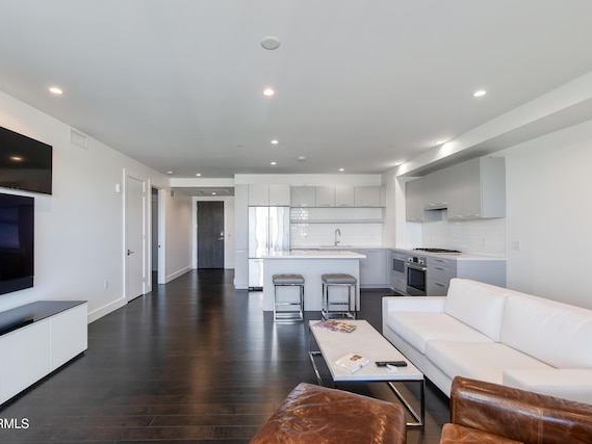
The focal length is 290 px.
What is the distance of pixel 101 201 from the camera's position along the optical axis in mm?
4060

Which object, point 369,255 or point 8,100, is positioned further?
point 369,255

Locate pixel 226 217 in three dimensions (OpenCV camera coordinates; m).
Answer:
(-2.21, -0.13, 8.96)

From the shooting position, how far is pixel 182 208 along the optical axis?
797 centimetres

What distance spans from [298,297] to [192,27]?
374 cm

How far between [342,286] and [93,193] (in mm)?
3881

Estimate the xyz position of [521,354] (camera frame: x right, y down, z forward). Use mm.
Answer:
(1641, 962, 2134)

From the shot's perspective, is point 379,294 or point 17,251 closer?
point 17,251

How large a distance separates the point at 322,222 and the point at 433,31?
194 inches

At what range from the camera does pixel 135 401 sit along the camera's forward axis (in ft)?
7.01

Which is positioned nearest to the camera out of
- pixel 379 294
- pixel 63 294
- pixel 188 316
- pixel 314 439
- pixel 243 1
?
pixel 314 439

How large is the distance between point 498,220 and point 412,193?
174 centimetres

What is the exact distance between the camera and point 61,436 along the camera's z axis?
1769mm

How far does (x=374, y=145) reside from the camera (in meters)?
4.40

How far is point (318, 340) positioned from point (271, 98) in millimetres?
2258

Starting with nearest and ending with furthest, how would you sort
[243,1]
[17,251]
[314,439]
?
[314,439], [243,1], [17,251]

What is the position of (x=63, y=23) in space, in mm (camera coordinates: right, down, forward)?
(-1415, -1211, 1696)

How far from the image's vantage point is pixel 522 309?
225 centimetres

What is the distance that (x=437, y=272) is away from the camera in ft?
14.7

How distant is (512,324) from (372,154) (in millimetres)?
3329

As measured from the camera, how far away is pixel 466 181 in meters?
4.28

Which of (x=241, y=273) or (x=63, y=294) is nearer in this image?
(x=63, y=294)

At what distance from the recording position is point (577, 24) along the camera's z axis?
183cm
